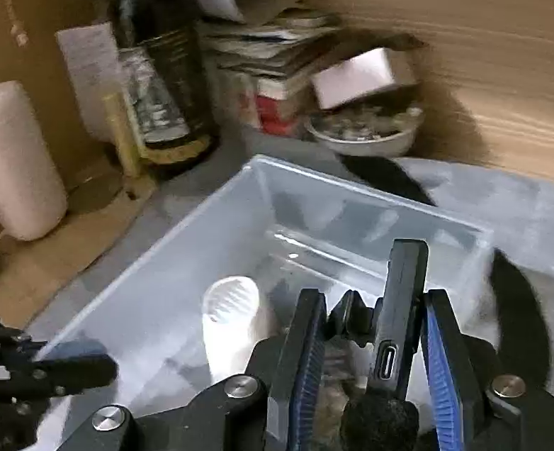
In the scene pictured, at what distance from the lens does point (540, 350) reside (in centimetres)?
22.4

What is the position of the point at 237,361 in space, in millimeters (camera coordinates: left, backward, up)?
(23, -227, -72)

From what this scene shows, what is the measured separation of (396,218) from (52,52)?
0.422 meters

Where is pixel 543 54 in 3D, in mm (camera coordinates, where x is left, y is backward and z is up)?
(-227, -308, 151)

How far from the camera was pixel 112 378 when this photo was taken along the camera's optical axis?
220 mm

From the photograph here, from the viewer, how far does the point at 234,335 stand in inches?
9.26

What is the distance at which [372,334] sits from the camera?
124 millimetres

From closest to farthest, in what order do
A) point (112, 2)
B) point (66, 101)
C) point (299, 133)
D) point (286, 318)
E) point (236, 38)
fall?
point (286, 318) → point (112, 2) → point (236, 38) → point (299, 133) → point (66, 101)

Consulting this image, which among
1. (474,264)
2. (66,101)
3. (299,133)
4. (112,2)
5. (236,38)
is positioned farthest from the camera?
(66,101)

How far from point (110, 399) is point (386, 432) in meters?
0.215

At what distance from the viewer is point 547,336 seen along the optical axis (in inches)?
8.99

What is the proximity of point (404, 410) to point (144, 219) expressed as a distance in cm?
32.2

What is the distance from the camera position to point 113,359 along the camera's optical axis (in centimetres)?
22.3

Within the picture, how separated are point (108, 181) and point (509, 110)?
43.8cm

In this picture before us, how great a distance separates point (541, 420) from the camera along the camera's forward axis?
61mm

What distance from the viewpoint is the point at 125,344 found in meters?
0.247

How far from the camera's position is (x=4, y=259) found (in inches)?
15.92

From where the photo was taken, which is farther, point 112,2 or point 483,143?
point 483,143

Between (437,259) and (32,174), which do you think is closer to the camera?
(437,259)

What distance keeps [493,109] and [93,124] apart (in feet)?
1.481

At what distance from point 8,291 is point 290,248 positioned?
28.6 cm

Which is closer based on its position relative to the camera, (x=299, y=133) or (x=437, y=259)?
(x=437, y=259)

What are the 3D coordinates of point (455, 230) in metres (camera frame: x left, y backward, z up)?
(-0.094, -0.219, -0.003)
